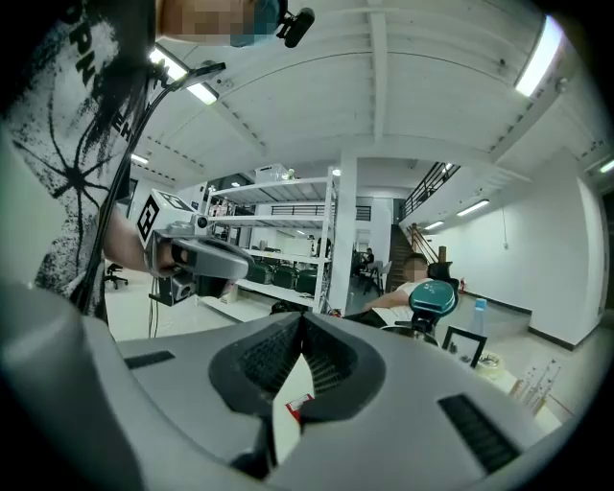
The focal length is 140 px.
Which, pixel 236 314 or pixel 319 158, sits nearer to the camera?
pixel 236 314

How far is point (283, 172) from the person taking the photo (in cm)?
181.1

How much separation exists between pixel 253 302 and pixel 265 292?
77.2 centimetres

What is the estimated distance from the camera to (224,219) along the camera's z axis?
1.891 meters

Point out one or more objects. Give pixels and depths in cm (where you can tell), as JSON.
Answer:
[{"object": "teal lid", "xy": [432, 298], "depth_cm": 18.9}, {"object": "tea bag", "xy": [298, 403]}]

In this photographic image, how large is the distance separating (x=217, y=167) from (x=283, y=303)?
3.373 m

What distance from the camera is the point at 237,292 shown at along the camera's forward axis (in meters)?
2.283

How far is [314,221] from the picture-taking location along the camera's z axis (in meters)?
1.507

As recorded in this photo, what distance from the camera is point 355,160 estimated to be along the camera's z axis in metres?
1.875

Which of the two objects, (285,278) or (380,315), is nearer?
(380,315)

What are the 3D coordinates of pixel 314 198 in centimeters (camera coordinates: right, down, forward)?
(10.7, -63.5, 203.3)

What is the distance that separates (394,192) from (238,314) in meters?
8.386

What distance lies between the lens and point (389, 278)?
11.754 feet

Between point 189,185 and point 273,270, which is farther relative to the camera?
point 189,185

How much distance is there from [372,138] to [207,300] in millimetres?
3544

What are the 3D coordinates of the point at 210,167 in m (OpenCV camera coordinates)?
(-2.392, -1.856, 2.965)

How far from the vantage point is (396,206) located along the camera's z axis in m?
6.820

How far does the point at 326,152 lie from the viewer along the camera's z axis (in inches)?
81.48
